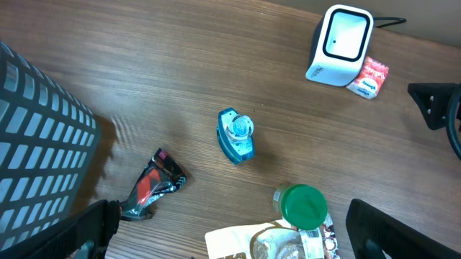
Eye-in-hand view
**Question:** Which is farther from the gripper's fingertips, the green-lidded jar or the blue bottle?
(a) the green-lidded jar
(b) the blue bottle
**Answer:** a

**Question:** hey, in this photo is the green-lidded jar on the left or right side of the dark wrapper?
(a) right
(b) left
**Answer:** a

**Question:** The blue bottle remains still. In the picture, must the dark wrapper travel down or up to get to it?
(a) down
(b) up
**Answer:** b

